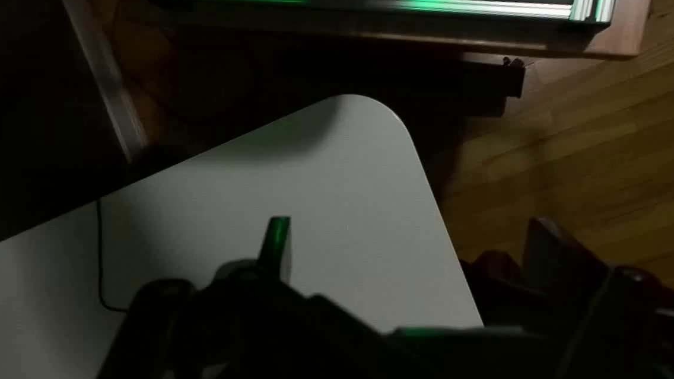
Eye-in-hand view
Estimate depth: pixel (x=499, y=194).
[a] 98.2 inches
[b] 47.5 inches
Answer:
b
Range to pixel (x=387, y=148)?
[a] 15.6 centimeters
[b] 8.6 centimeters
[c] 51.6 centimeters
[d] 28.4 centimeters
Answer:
c
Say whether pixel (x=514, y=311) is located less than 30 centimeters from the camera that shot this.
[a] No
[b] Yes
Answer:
a
